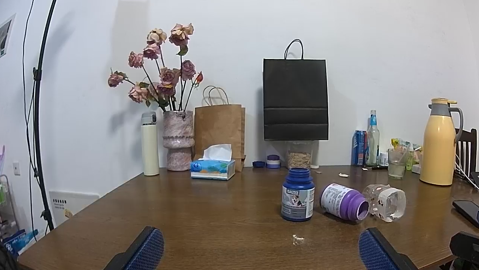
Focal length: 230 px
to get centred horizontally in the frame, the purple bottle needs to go left.
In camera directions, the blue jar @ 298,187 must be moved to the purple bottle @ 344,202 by 8.7 centimetres right, 3.0 centimetres down and 1.1 centimetres back.
